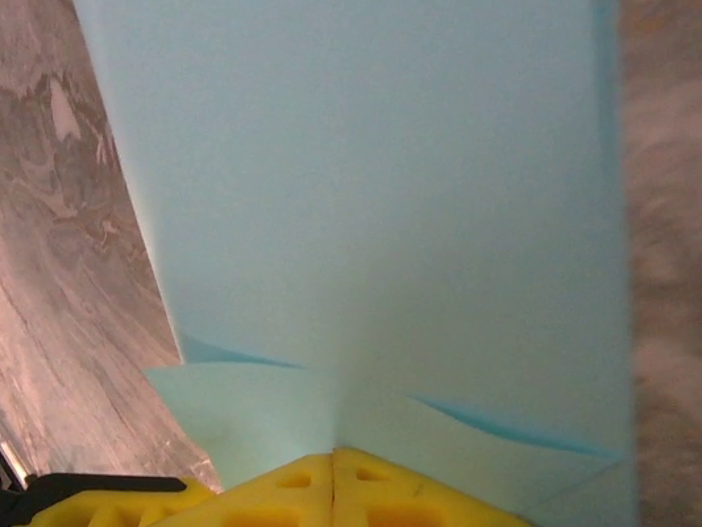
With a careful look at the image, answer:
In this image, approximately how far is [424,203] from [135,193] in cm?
8.8

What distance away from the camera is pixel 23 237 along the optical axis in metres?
0.23

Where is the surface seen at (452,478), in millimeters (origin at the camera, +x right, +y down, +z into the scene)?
(15, 31, 74)

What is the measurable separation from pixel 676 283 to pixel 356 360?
0.05 metres

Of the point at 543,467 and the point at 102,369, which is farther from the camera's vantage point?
the point at 102,369

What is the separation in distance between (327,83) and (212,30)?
0.094 feet

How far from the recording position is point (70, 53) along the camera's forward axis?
0.13m

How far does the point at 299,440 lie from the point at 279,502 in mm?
31

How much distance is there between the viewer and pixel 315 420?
95 mm

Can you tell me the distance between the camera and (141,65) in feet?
0.35

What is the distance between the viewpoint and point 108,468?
0.24 metres

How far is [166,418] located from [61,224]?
0.08 metres

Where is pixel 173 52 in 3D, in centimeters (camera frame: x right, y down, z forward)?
(-3.3, -4.0, 9.6)

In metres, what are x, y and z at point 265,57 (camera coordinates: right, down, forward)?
(-0.013, -0.031, 0.078)

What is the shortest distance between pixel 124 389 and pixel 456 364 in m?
0.15

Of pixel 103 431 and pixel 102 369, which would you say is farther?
pixel 103 431

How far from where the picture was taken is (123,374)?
17.7 cm

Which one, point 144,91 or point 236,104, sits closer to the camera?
point 236,104

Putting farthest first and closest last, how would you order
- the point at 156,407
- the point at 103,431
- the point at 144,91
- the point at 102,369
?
the point at 103,431
the point at 102,369
the point at 156,407
the point at 144,91

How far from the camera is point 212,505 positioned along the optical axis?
0.229 feet

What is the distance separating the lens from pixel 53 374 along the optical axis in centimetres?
26.8

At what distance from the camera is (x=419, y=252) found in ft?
0.22

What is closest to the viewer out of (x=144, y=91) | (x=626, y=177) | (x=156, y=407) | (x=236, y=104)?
(x=626, y=177)
